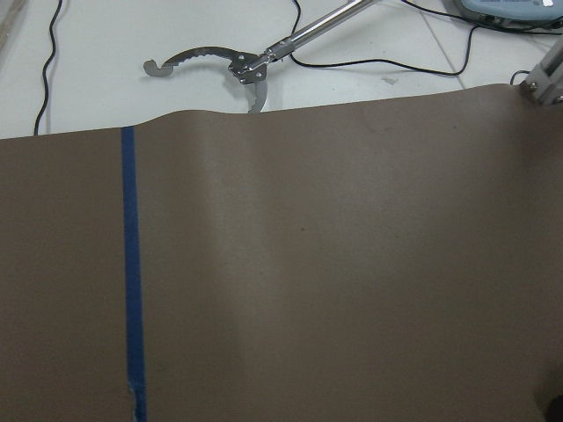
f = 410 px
**Question:** What is the depth value of the spot at 346,316?
**Answer:** 27.3 cm

**Question:** In the actual world, the spot at 37,27 is how far from the spot at 475,153?
**Answer:** 55.1 cm

**Question:** Estimate the distance between the camera and the spot at 522,41.
**Answer:** 59.8 cm

**Question:** Between the spot at 364,325 and the spot at 475,153, what's closest to the camera?
**Answer:** The spot at 364,325

**Question:** Which of these is closer to the viewer: the spot at 525,251 or the spot at 353,111?
**Answer:** The spot at 525,251

